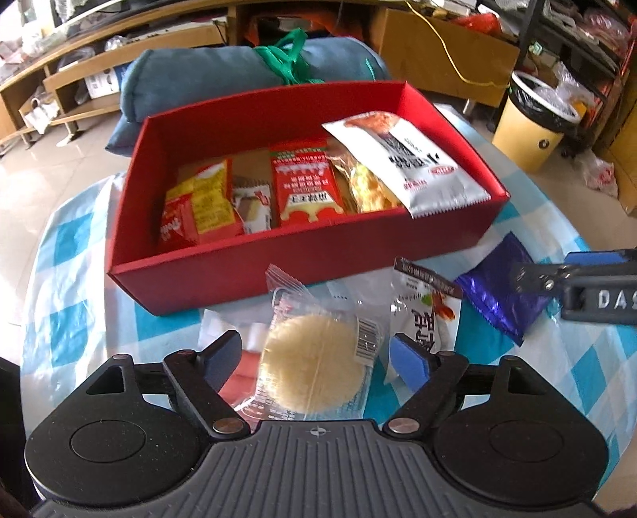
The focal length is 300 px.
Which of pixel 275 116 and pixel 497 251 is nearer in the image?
pixel 497 251

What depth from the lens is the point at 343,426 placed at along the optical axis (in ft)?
0.197

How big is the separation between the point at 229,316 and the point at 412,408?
0.166 meters

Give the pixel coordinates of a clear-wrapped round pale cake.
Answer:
(315, 362)

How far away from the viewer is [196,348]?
0.638 feet

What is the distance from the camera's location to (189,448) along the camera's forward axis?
0.163ft

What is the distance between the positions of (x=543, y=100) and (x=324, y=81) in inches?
26.59

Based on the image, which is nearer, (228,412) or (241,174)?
(228,412)

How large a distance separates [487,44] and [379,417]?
92.7cm

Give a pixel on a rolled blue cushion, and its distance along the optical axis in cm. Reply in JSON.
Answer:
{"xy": [239, 79], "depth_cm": 28.3}

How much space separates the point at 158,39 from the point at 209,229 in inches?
29.23

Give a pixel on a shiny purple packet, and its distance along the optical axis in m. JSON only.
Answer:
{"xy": [501, 286], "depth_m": 0.214}

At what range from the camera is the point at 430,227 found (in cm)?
19.5

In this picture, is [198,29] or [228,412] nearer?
[228,412]

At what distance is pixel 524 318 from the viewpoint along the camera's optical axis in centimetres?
20.1

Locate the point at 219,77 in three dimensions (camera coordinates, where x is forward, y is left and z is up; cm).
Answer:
(27.1, 11.1, 21.5)

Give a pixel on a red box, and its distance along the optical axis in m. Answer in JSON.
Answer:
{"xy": [246, 275], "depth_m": 0.188}

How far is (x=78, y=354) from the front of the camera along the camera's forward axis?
18.2 cm

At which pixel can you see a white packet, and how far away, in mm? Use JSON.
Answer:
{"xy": [414, 159], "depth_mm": 199}

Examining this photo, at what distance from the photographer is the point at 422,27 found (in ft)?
1.808

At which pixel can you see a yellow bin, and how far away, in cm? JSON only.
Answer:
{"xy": [534, 119], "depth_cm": 60.5}

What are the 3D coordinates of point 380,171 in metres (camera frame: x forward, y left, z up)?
(0.186, -0.040, 0.064)

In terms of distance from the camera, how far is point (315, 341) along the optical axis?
149mm
